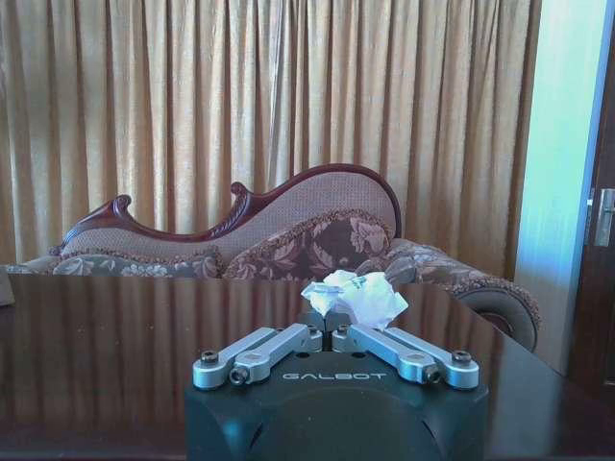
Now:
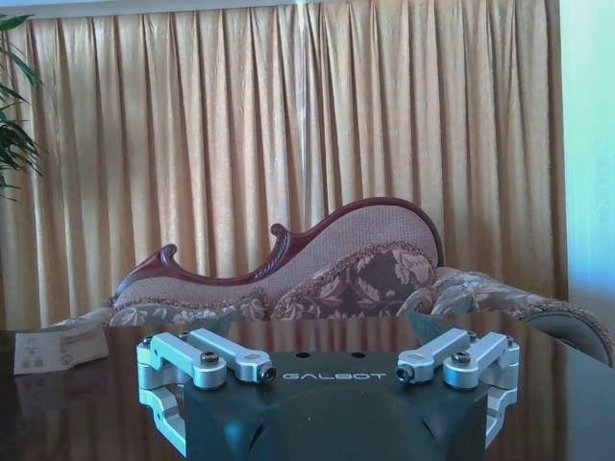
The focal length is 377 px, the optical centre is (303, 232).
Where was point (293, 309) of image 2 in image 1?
[246, 270]
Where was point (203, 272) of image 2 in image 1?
[160, 226]
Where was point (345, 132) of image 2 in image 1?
[317, 93]
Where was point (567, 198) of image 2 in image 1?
[525, 181]
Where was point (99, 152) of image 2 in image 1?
[51, 88]
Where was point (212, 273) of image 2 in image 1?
[170, 228]
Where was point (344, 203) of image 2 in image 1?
[310, 166]
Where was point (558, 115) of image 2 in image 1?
[529, 98]
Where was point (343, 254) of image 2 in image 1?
[302, 218]
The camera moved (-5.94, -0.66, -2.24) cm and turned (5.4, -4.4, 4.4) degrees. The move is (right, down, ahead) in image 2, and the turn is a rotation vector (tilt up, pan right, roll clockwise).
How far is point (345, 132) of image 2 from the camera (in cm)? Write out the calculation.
Match in image 1: (317, 93)
Lens distortion: small
Without the rotation = (317, 93) rotated by (-5.4, 4.4, -4.4) degrees = (336, 130)
Parallax in x = 336 − 345 = -9 px, too small to triangulate
Depth by eye ≈ 239.4 cm
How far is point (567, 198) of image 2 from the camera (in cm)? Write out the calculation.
Match in image 1: (525, 181)
Lens distortion: small
Without the rotation = (525, 181) rotated by (-5.4, 4.4, -4.4) degrees = (560, 197)
Parallax in x = 560 − 567 = -7 px, too small to triangulate
Depth by eye ≈ 198.4 cm
